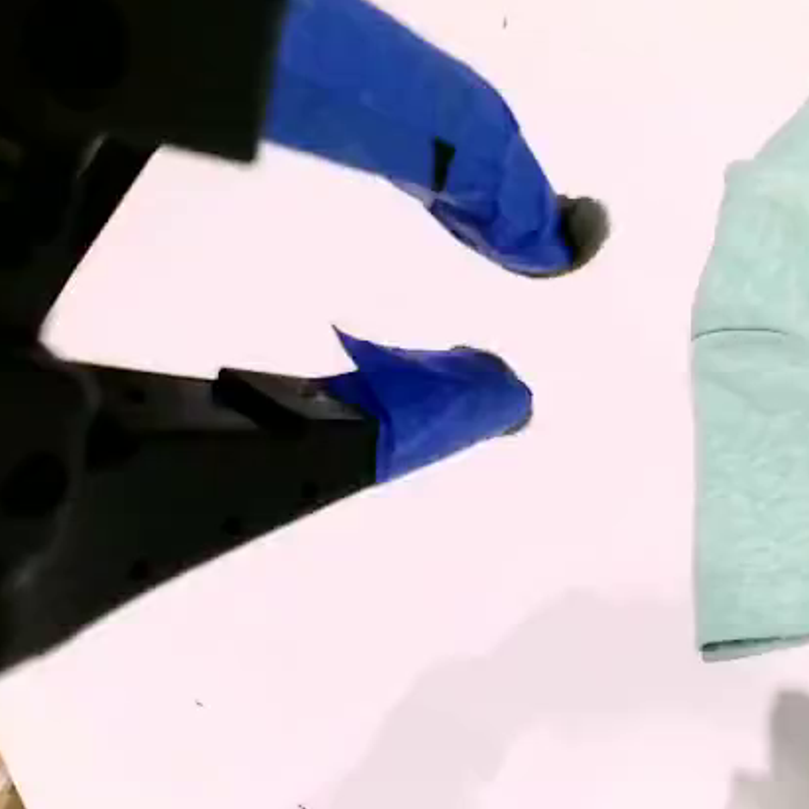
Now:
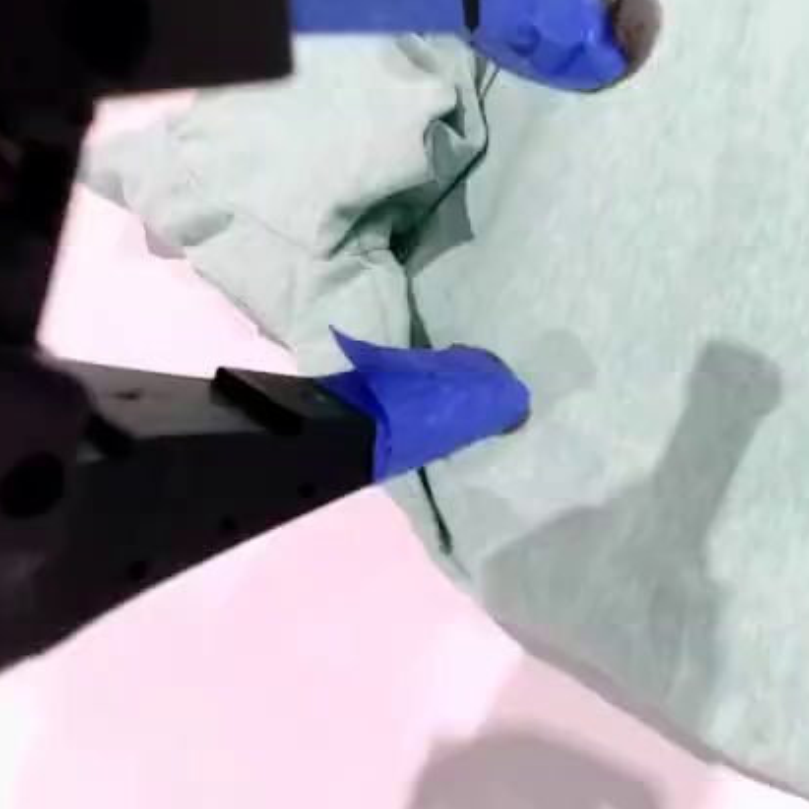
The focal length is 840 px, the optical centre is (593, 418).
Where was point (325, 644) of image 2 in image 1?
out of view
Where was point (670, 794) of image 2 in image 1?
out of view
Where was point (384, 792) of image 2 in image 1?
out of view
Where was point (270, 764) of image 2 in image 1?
out of view
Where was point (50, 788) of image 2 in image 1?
[527, 740]
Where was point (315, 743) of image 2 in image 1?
out of view
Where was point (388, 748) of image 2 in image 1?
out of view
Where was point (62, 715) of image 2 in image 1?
[534, 668]
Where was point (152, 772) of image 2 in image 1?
[660, 748]
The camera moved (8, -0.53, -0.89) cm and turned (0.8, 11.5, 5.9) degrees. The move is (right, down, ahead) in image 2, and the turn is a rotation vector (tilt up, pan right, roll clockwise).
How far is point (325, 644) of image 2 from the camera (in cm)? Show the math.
In image 1: out of view, so can't triangulate
Depth by eye ≈ 17.0 cm
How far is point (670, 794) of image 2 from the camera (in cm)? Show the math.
In image 1: out of view, so can't triangulate
Depth by eye ≈ 12.3 cm
